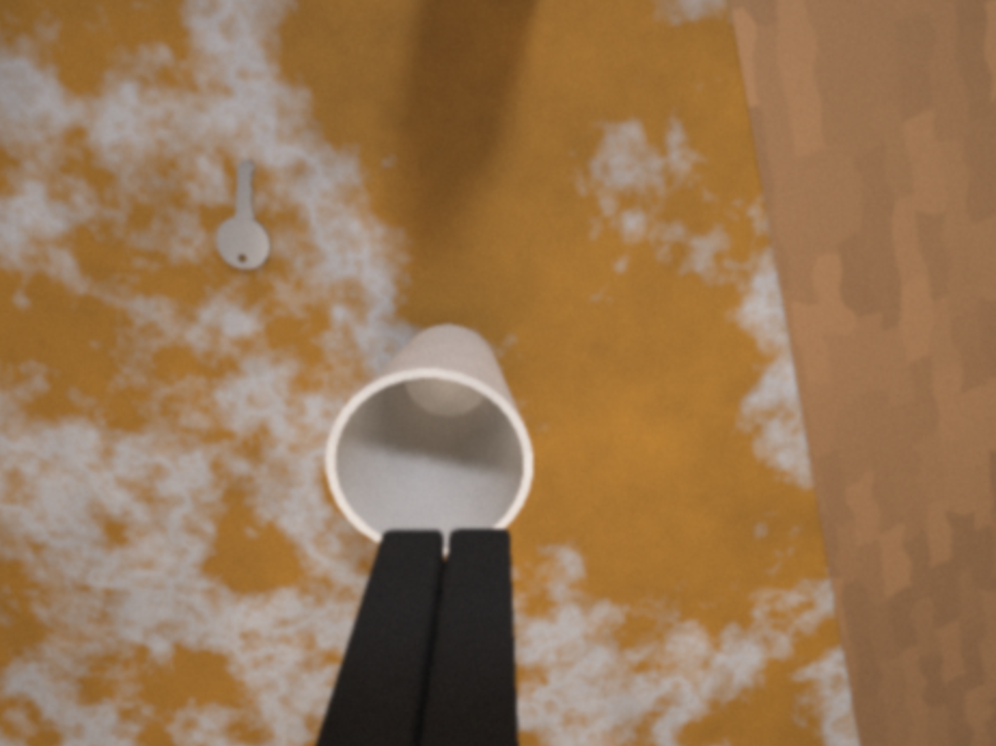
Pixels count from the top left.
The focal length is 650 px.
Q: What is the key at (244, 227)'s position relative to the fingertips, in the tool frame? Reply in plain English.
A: 10.5cm to the left, 4.8cm up and 19.8cm forward from the fingertips.
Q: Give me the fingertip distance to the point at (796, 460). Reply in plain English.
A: That's about 28.0cm.
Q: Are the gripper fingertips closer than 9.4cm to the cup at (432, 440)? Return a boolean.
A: false
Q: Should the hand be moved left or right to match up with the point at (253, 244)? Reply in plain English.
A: That's left.
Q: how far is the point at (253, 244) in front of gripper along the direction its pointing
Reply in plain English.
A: 19.8cm from the fingertips.
